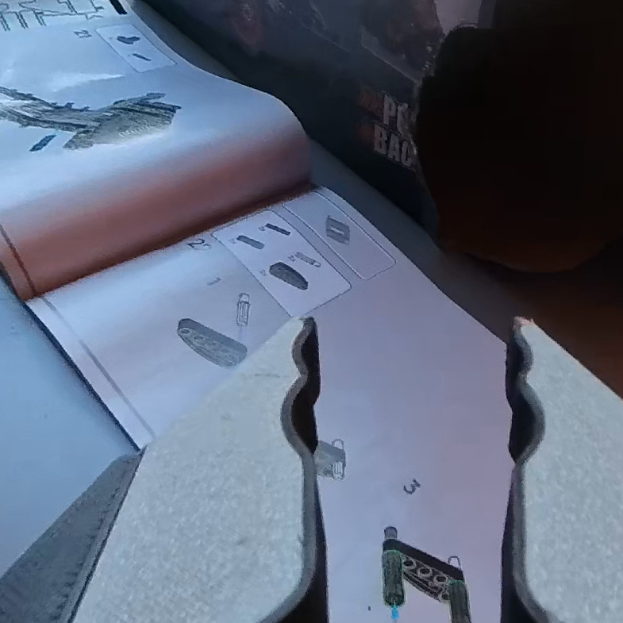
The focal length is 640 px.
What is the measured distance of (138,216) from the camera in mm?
258

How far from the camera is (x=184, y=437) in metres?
0.100

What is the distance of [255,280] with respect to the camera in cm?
25.2

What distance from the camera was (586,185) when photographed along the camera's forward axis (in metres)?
0.271

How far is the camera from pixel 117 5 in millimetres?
405

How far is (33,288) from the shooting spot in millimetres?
244

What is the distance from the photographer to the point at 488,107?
247 millimetres

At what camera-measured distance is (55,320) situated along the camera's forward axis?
0.233m

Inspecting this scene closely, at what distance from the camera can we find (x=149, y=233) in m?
0.262
